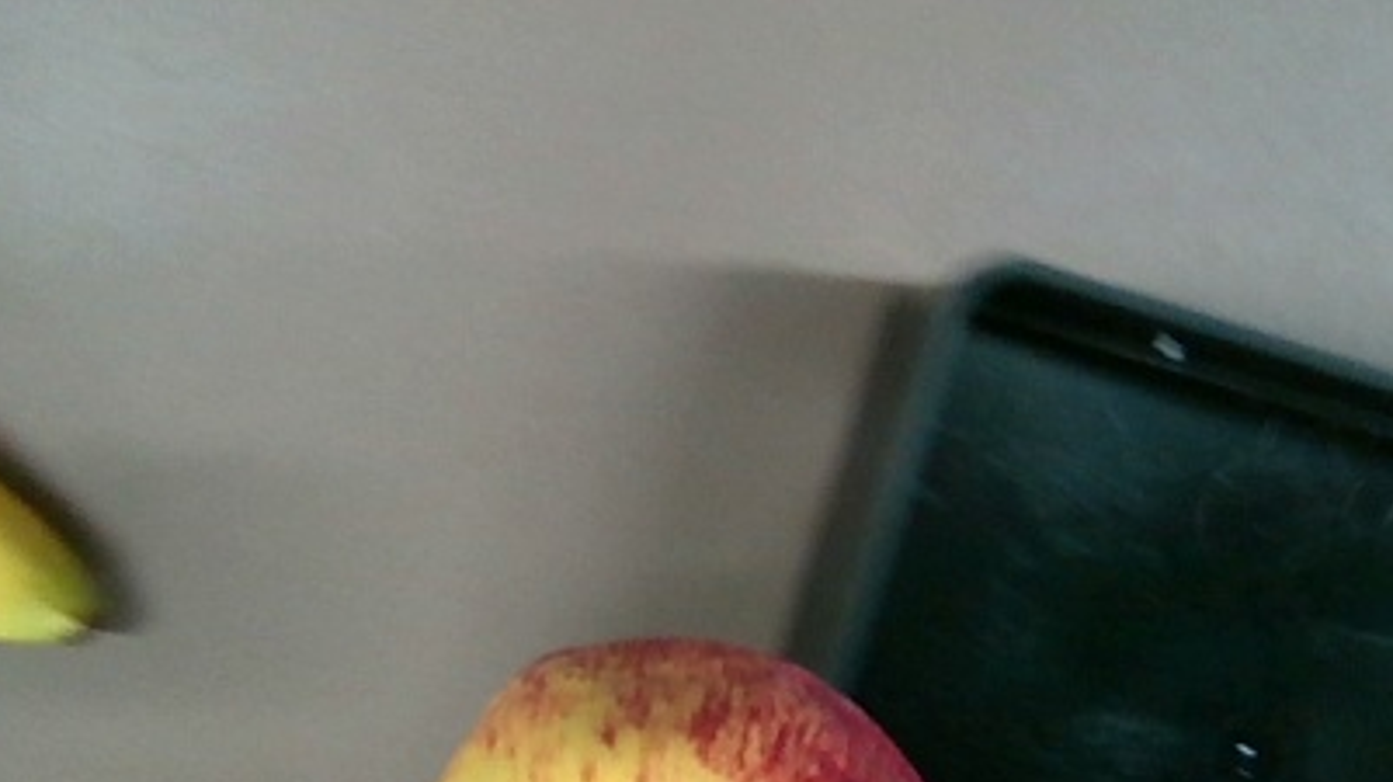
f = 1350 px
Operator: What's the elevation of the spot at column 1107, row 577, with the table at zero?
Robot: about 0.0 inches
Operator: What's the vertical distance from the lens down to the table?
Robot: about 15.0 inches
